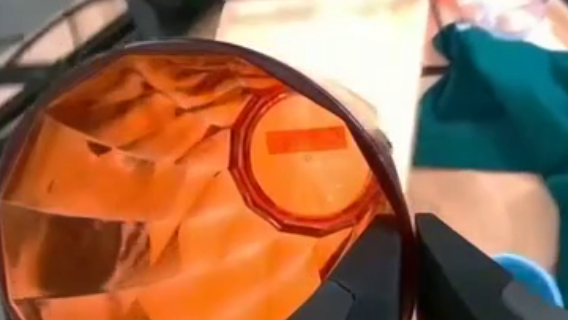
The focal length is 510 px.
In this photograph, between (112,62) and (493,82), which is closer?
(112,62)

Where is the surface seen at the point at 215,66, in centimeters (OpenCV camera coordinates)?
(-1.6, -2.2, 12.4)

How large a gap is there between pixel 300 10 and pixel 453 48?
0.169 meters

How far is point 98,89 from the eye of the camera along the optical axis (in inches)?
5.01

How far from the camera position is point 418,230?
0.093 metres

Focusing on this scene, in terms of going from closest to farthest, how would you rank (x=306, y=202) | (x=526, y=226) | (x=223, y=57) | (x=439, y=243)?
(x=439, y=243), (x=223, y=57), (x=306, y=202), (x=526, y=226)

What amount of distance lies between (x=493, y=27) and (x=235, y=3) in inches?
10.30

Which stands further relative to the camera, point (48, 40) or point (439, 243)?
point (48, 40)

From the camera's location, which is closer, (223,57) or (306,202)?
(223,57)

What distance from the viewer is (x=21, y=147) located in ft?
0.420

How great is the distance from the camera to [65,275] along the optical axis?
138mm

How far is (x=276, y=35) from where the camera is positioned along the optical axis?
1.507ft

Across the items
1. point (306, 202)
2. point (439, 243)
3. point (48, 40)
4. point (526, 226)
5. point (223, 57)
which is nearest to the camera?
point (439, 243)

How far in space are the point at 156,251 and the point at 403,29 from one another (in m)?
0.322

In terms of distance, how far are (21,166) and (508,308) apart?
114mm

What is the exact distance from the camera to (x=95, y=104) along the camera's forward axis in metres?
0.130

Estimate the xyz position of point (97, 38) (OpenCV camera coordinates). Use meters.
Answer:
(-0.264, -0.175, 0.777)

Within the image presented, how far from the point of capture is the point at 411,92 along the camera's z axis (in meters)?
0.385

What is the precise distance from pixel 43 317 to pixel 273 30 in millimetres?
368

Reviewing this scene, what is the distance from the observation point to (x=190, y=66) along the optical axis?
124mm

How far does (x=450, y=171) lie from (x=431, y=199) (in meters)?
0.035

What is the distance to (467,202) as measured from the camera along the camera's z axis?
481 mm

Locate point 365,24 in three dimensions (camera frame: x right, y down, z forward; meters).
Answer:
(0.069, -0.114, 0.424)
